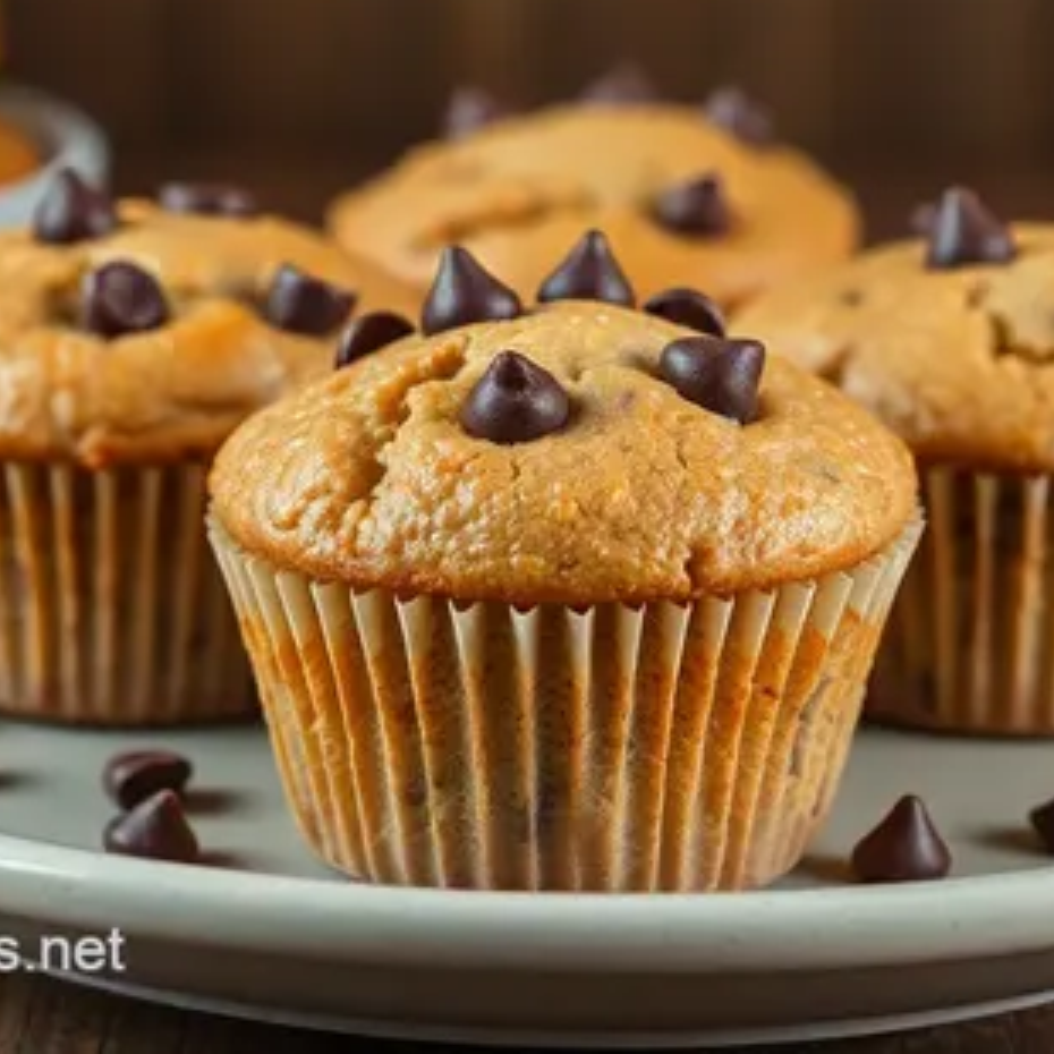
Prompt: Width of the chocolate chip muffin at (559, 589) greater than 10 centimeters?
A: No
B: Yes
Response: A

Prompt: dist the plate rim at (552, 912) to the chocolate chip muffin at (559, 589)?
A: 4.1 centimeters
B: 1.9 centimeters
C: 8.9 centimeters
Response: A

Prompt: The chocolate chip muffin at (559, 589) — depth?
A: 89.8 centimeters
B: 50.1 centimeters
Response: B

